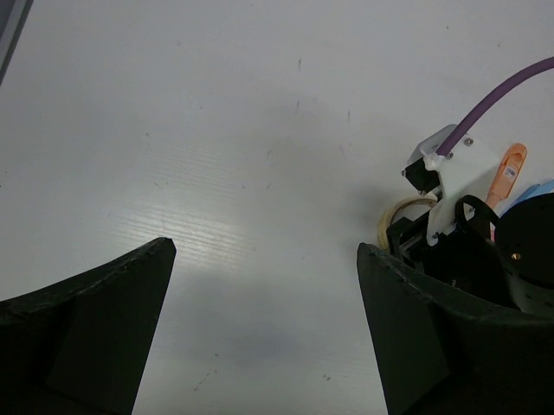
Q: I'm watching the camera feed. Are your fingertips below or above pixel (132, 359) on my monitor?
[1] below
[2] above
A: 2
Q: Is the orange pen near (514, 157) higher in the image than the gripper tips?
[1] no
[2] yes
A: 2
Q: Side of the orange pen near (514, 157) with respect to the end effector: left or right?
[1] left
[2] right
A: 2
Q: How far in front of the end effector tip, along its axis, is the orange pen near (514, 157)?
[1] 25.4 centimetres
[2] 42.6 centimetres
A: 1
